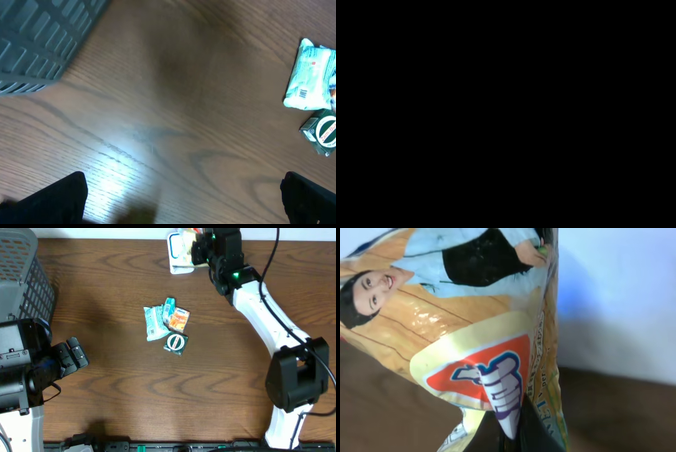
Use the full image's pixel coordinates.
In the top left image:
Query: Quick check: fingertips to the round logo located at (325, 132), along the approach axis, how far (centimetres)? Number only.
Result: 23.2
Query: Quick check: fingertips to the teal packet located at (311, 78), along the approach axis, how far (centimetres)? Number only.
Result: 26.2
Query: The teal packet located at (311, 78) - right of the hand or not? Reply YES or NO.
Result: YES
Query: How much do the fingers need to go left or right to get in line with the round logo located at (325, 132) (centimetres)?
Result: right by 25.2
